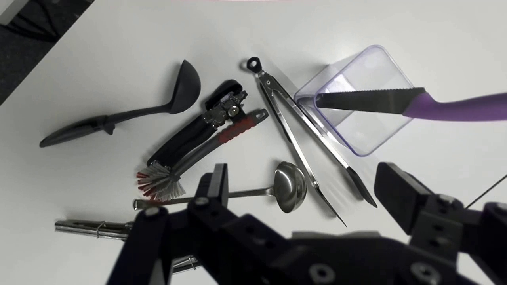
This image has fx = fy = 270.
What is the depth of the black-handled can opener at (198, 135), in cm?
48.7
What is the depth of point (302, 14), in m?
0.466
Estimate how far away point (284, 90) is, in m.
0.472
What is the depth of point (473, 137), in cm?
51.0
